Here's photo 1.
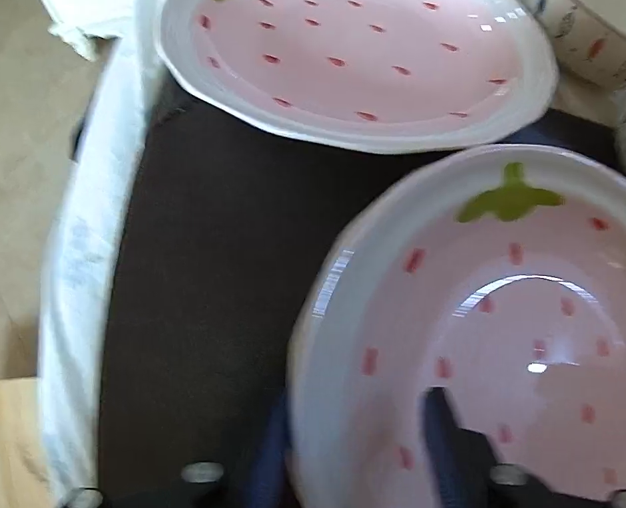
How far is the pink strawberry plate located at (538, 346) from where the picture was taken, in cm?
14.1

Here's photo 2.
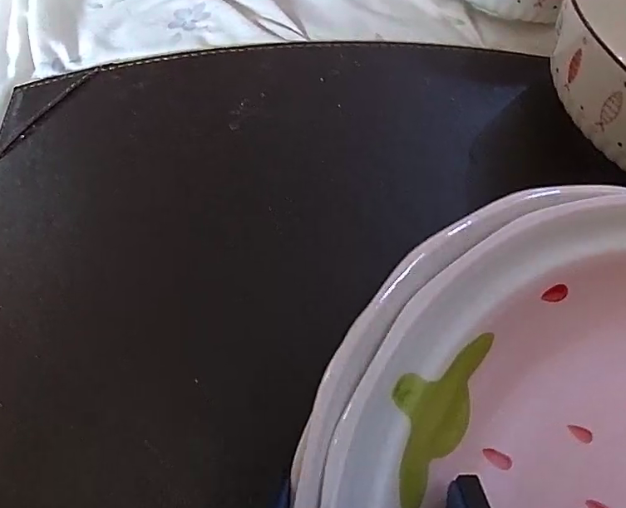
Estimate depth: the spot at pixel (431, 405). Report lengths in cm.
11.1

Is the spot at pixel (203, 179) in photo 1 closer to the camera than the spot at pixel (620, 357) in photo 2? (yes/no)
No

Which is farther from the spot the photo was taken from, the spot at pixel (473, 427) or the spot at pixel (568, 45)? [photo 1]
spot at pixel (568, 45)

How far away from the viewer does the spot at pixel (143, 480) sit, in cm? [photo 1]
13.5

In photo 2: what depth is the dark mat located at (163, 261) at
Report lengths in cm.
17.2

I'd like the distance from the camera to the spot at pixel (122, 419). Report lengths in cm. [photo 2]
14.6

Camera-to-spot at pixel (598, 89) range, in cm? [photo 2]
16.1

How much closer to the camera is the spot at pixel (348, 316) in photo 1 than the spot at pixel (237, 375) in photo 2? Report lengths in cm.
3.1

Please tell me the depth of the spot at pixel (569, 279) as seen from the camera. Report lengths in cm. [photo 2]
12.7

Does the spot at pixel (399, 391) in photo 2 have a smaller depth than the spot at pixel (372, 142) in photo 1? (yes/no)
Yes

